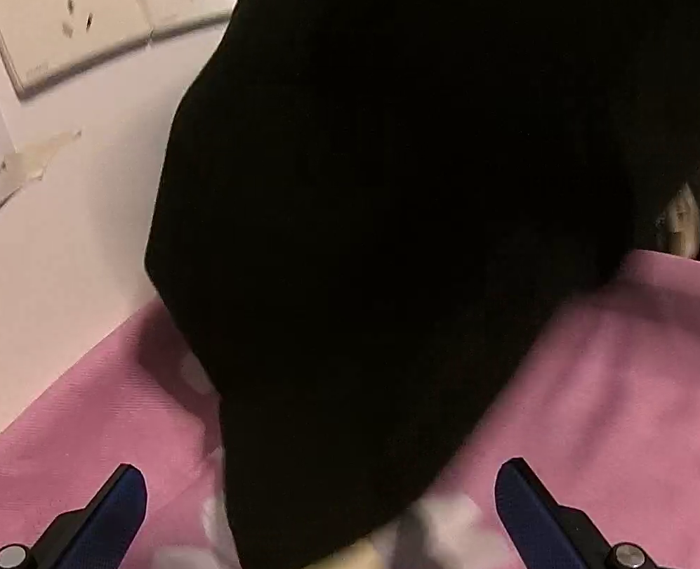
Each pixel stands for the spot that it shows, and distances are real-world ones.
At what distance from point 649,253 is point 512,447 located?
0.586 ft

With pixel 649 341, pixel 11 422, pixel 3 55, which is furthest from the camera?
pixel 649 341

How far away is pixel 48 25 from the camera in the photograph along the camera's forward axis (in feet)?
0.495

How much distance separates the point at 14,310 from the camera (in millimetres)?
167

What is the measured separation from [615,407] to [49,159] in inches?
12.01

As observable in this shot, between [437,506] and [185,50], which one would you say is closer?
[437,506]

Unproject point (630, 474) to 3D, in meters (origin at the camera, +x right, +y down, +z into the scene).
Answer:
(0.128, 0.079, 0.151)

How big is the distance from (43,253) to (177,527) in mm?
152

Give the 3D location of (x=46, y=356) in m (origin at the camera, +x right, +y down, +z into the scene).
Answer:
(-0.157, 0.033, 0.183)

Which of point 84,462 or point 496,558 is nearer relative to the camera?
point 496,558

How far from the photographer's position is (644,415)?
0.170 meters

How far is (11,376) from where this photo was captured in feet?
0.548

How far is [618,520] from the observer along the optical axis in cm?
13.6

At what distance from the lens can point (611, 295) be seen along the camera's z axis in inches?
9.30

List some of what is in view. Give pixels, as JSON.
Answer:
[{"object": "black fabric garment", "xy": [430, 176]}]

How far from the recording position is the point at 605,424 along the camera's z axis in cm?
17.5

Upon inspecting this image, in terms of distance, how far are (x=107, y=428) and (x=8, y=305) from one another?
8.4cm

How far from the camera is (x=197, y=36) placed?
0.735 feet
